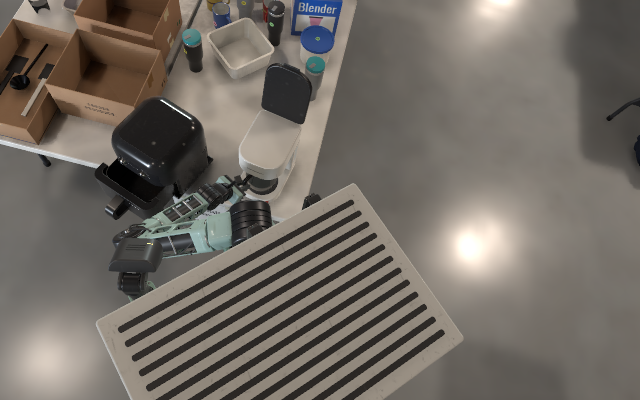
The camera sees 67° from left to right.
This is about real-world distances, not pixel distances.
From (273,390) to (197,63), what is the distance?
68.13 inches

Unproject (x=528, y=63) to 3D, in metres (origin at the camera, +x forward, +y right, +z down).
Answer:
(3.580, 1.537, -1.006)

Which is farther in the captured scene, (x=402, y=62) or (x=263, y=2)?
(x=402, y=62)

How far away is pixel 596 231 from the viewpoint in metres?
3.071

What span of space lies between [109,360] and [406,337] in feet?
6.499

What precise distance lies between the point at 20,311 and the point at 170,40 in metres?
1.534

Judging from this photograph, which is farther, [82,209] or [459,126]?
[459,126]

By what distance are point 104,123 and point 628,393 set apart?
3030mm

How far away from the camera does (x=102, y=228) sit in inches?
104.35

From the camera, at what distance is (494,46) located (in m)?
3.603

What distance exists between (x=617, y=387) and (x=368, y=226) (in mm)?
2494

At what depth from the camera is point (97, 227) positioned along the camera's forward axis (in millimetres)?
2649

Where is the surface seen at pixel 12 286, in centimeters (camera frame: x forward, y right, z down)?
(246.7, -156.2, 43.9)

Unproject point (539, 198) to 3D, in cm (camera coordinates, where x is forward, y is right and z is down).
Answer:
(311.4, 140.7, -1.0)

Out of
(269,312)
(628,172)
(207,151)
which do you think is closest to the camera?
(269,312)

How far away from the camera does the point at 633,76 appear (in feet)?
12.049

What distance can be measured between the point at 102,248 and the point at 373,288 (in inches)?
82.79

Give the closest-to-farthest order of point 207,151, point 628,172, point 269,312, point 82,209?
point 269,312
point 207,151
point 82,209
point 628,172

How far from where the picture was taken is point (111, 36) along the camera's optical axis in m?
2.099

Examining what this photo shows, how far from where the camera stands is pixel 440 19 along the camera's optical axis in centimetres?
364.0

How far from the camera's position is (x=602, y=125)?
135.20 inches

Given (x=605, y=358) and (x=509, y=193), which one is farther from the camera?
(x=509, y=193)

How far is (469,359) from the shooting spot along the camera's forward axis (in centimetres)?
263.2
